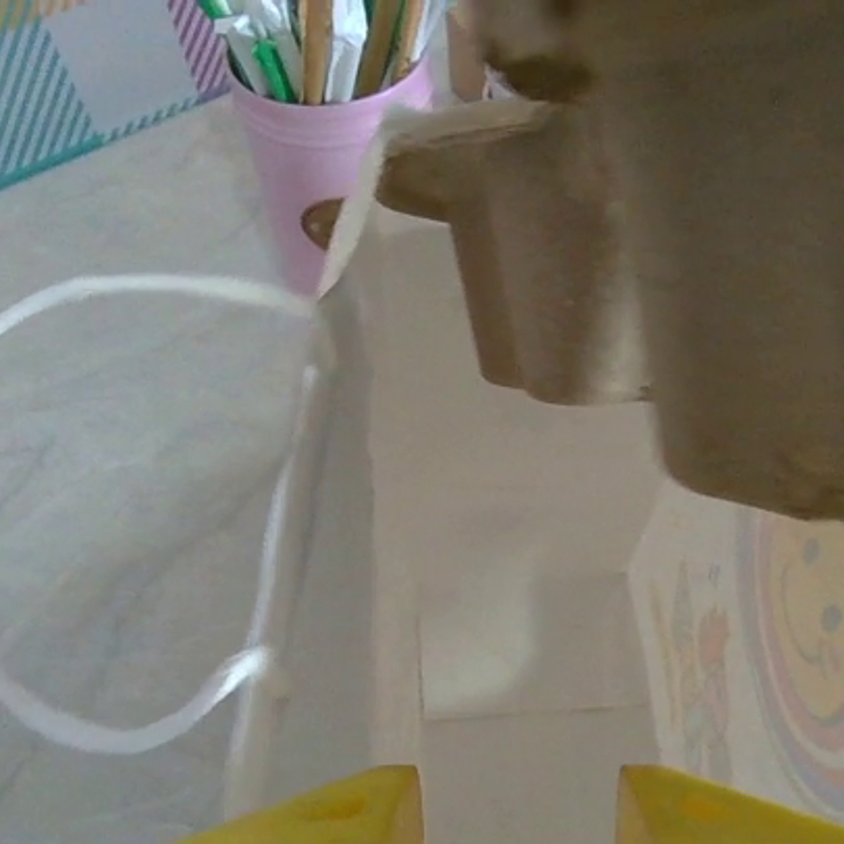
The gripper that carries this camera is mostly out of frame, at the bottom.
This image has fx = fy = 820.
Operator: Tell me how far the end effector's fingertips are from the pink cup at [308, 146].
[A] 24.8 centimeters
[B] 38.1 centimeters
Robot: B
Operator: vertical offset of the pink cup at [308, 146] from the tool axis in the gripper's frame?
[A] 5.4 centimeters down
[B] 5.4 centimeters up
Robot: B
